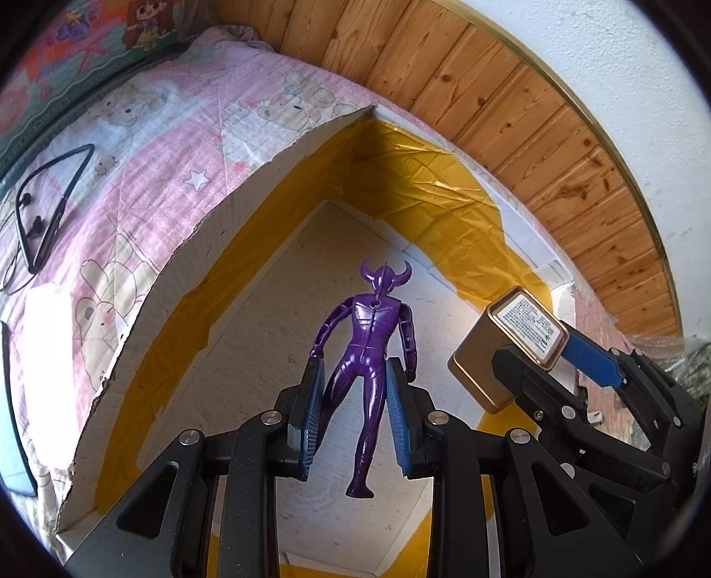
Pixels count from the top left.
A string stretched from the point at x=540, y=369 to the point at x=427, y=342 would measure 15.4 centimeters.
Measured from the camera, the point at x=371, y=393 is 11.0 centimeters away.
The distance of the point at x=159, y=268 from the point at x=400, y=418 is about 20.9 centimeters.
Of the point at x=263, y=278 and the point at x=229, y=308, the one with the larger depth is the point at x=263, y=278.
